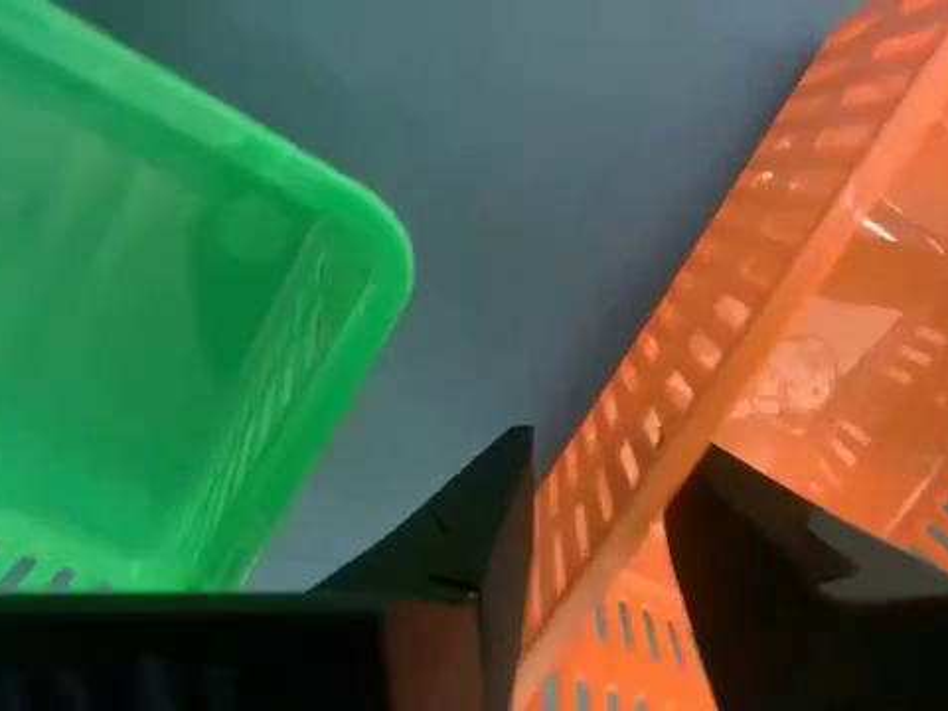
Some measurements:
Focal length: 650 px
<question>Up or down, in the image from the gripper's camera, to point the fingers at the green basket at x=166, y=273?</question>
<answer>To point straight at the green basket, the robot's hand shifts in its camera picture up.</answer>
<question>how far sideways is the green basket from the tool tip
(Unit: centimetres)</question>
<answer>Measured sideways from the fingers, the position of the green basket is 7.6 centimetres to the left.</answer>
